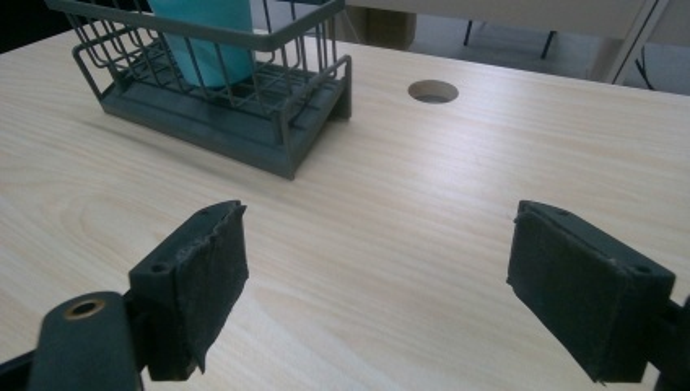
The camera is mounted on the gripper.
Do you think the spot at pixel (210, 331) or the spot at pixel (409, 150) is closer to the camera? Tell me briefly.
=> Looks like the spot at pixel (210, 331).
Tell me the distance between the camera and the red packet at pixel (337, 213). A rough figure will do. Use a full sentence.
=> I don't see the red packet anywhere in the frame.
